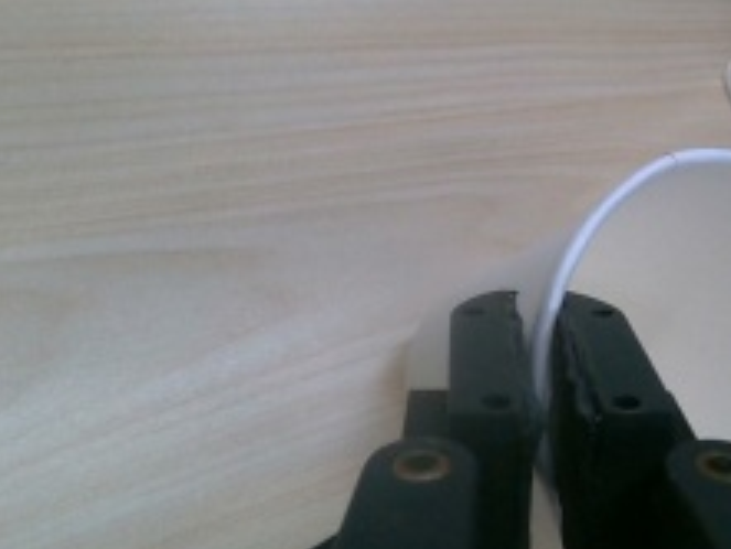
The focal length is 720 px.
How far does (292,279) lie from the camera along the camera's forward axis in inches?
7.96

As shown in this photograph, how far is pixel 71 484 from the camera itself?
171 mm

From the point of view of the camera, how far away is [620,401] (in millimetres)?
79

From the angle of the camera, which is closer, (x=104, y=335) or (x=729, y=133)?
(x=104, y=335)

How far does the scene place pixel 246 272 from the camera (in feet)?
0.655

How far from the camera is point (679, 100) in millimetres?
267

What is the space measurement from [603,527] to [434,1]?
214 millimetres

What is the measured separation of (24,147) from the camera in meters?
0.199

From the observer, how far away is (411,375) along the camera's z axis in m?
0.195

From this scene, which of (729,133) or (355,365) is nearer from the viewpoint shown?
(355,365)

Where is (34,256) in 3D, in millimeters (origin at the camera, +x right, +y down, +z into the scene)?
(-80, -4, 189)

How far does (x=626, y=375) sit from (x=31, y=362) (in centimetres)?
14.5

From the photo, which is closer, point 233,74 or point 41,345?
point 41,345

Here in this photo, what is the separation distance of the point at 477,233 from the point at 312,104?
64mm

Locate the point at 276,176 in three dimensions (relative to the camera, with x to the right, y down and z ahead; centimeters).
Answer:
(-2.5, -2.8, 21.3)

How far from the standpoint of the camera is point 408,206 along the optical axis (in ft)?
0.721

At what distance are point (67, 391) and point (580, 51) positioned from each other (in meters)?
0.204

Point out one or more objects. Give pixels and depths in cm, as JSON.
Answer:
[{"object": "desk", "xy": [90, 160], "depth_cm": 20.2}]
